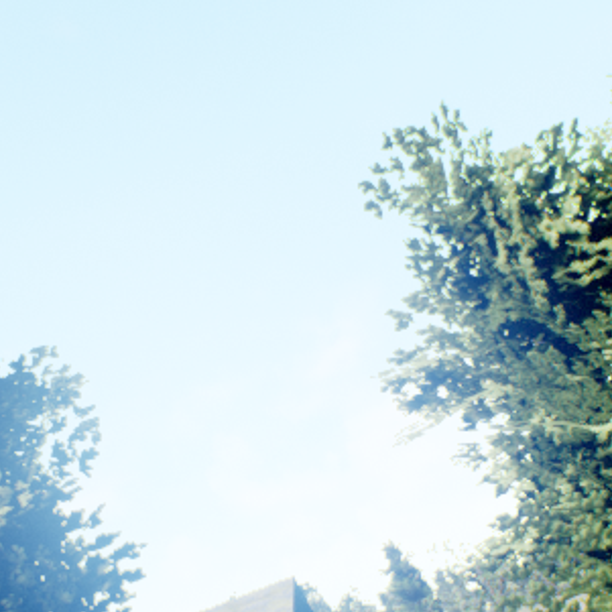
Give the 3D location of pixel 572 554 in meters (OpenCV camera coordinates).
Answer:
(2.01, 1.94, 5.03)

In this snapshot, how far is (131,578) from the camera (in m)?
6.14

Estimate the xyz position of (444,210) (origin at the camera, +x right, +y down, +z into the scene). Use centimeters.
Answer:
(111, -73, 595)

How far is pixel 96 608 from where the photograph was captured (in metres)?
4.82

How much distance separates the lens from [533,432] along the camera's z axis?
16.4 ft

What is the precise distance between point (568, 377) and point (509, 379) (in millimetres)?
749

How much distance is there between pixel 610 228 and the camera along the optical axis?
19.0 feet

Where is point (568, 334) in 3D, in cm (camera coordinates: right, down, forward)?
(192, 28, 522)

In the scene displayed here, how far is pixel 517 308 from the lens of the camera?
17.7ft

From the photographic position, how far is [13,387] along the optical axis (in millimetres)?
6182

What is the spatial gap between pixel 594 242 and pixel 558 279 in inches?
23.5

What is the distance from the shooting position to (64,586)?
4.68 m

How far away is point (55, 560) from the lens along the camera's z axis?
5069 millimetres

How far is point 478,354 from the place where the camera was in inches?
240
